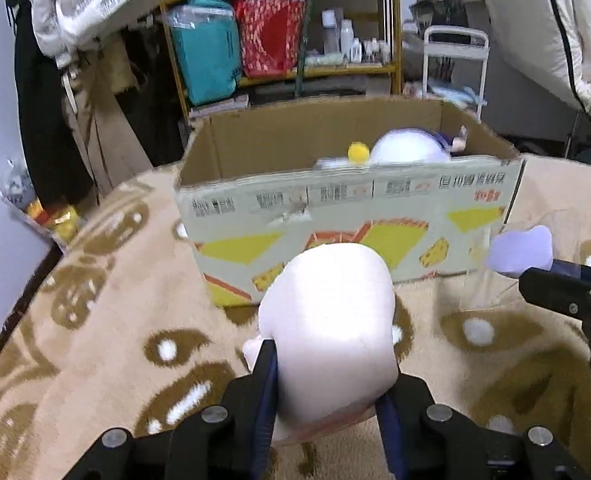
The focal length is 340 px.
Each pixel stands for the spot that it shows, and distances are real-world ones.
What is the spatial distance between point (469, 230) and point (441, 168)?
6.9cm

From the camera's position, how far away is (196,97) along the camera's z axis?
3.109ft

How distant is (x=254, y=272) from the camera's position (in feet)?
0.793

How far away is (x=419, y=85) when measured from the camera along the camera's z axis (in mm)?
896

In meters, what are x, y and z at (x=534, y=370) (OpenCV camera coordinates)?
(0.176, 0.095, 0.193)

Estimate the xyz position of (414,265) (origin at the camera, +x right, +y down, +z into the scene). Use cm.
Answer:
(9.3, 2.0, 25.5)

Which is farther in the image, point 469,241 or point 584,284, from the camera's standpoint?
point 469,241

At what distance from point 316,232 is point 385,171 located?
6.0 cm

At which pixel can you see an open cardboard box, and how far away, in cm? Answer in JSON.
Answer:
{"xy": [348, 211], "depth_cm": 21.3}

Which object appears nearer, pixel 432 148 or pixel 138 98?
pixel 432 148

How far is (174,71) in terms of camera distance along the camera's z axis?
0.895m

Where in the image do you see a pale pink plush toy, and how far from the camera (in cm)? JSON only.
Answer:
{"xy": [332, 322], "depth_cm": 8.9}

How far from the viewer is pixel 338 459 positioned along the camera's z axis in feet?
0.575

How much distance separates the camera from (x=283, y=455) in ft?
0.594

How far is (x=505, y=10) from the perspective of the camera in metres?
0.684

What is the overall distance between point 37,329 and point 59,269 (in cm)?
9.1

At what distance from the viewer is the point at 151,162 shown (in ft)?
3.463

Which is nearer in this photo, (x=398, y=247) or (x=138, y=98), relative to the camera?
(x=398, y=247)

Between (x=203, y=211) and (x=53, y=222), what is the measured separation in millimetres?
1002

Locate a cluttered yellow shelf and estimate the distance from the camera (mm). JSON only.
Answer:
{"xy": [349, 71], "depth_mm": 941}
